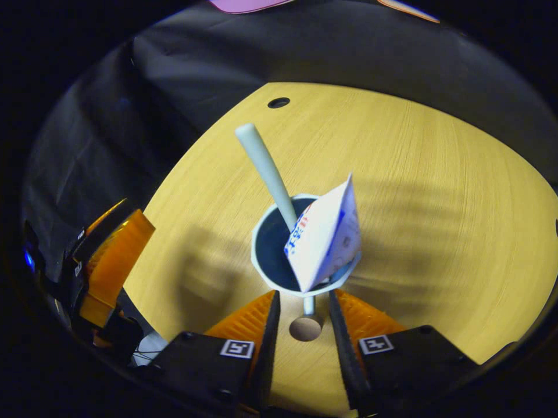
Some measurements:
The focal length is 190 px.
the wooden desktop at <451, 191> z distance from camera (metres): 0.197
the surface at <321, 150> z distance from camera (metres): 0.295
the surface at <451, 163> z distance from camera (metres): 0.213
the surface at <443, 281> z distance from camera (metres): 0.154
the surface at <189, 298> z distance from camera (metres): 0.288
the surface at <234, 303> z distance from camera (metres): 0.259
